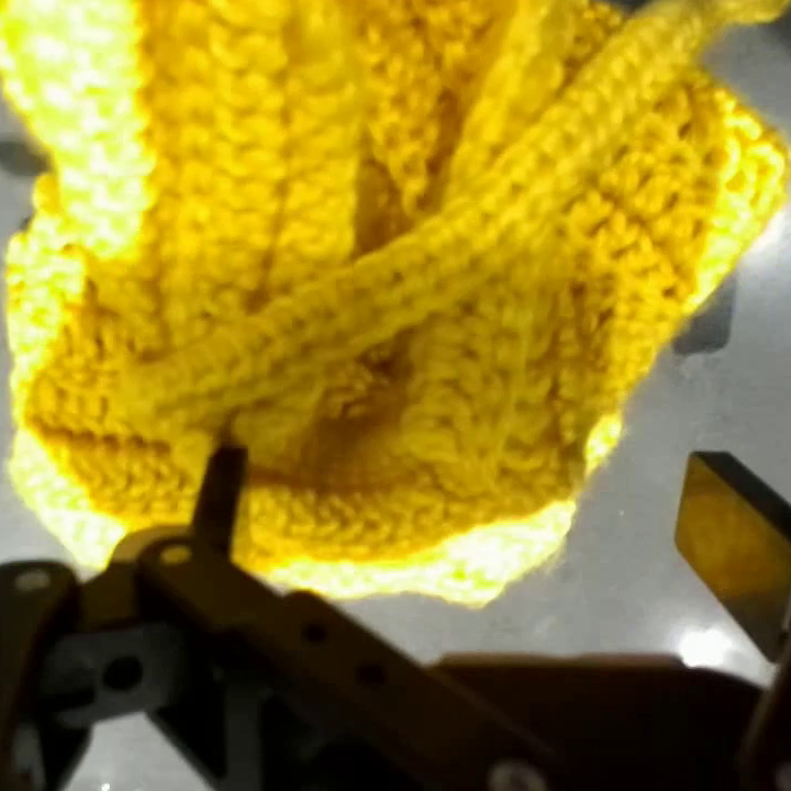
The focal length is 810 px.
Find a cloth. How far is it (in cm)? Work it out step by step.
Position in the image: (297, 286)
Edge pixels: (4, 303), (704, 303)
Size in the image = 704 - 4 = 700 px
Actual size ≈ 13.3 cm
Depth = focal length * actual size / size in the image = 810 * 13.3 / 700 = 15.4 cm
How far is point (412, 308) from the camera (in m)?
0.141
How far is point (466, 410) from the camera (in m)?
0.149
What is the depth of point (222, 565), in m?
0.112
